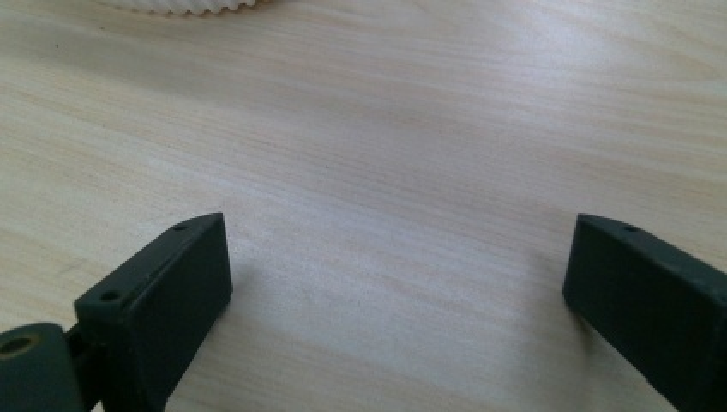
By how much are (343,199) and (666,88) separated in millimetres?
123

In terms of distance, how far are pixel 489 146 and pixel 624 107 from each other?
0.173 ft

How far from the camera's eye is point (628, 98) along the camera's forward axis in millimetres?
130

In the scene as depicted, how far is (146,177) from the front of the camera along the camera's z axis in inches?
4.55

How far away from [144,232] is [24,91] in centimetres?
8.0

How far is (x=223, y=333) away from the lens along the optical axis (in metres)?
0.094

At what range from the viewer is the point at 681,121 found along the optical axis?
126mm

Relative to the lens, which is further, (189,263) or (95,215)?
(95,215)

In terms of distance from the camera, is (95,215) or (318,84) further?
(318,84)

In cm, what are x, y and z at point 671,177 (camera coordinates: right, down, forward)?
(9.6, -0.9, 11.5)

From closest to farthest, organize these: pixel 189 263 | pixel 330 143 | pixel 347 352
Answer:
pixel 189 263 < pixel 347 352 < pixel 330 143

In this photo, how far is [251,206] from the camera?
0.110 m

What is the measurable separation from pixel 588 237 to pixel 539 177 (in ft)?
0.135

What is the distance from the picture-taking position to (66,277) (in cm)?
10.1

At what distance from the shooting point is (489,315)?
0.314 ft

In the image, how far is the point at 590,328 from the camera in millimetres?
94

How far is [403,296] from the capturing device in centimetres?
9.8

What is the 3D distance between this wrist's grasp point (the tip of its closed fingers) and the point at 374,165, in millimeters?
20

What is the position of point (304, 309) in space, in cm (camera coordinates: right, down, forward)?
(-1.5, 2.7, 9.6)

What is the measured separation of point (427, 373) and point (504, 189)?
0.190 ft

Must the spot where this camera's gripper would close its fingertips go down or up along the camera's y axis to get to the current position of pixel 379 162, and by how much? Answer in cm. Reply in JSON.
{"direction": "up", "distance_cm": 2.0}

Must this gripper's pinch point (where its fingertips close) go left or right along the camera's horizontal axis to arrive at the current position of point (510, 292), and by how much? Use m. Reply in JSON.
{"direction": "right", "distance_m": 0.030}

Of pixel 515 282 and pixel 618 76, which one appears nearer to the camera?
pixel 515 282

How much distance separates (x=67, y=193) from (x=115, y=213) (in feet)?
0.061

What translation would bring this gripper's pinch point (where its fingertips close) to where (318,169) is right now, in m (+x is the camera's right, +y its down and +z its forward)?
(-0.023, -0.018, 0.004)

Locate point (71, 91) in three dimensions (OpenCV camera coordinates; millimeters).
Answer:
(-105, -41, 133)

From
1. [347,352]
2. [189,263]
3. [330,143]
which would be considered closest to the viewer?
[189,263]
